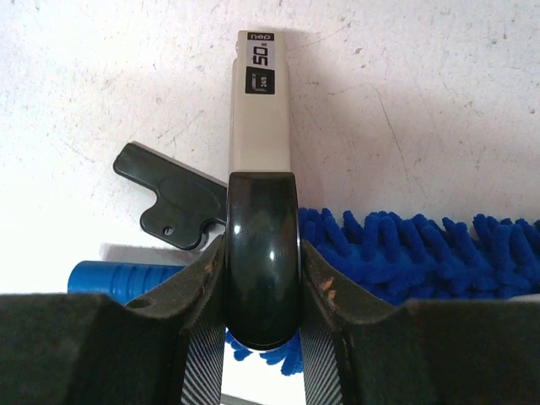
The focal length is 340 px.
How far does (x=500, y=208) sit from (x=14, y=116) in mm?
301

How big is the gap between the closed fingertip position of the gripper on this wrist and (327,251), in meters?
0.043

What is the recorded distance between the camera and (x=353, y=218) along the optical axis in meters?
0.192

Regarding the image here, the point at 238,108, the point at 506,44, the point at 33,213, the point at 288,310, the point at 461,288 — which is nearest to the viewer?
the point at 288,310

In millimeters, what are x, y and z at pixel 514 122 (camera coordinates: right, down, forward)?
(139, -47, 188)

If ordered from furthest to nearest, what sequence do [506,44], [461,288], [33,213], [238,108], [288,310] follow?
1. [33,213]
2. [506,44]
3. [461,288]
4. [238,108]
5. [288,310]

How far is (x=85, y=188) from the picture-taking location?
20.9 cm

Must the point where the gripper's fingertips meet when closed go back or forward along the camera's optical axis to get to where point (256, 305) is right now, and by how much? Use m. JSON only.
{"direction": "back", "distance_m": 0.035}

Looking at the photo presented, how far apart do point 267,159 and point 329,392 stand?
8.8 centimetres

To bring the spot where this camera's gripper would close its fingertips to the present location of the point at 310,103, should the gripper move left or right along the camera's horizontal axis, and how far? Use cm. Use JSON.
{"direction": "right", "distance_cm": 2.6}

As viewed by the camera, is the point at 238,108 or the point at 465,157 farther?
the point at 465,157

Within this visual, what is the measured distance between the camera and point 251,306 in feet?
0.376

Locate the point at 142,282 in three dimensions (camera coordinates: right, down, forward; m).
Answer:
(-0.071, 0.042, 0.185)

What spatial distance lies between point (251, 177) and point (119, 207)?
4.62 inches

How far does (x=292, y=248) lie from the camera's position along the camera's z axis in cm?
12.1

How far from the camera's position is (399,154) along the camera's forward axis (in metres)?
0.193

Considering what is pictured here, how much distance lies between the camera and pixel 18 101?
210 mm

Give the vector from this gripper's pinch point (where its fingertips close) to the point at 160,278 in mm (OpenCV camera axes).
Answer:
(-59, 23, 37)

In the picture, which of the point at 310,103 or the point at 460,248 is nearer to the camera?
the point at 460,248

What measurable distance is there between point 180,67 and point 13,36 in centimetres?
11.0

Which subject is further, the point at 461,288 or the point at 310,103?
the point at 310,103

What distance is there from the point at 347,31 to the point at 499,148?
11.0 cm

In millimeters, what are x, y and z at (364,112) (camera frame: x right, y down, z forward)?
(56, -54, 194)

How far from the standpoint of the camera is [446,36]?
0.189 metres

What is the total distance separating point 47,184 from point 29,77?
0.068m

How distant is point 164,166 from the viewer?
0.197 metres

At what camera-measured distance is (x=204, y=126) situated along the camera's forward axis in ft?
0.662
